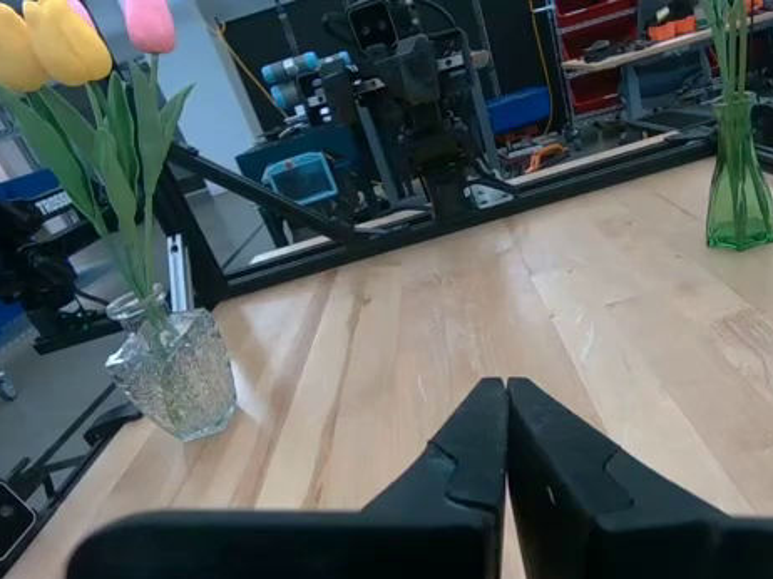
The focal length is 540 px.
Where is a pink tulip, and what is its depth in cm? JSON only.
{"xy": [151, 30], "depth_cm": 43.7}
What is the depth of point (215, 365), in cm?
44.6
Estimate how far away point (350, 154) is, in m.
2.839
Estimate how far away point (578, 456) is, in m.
0.072
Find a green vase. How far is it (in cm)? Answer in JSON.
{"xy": [743, 228], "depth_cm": 46.9}
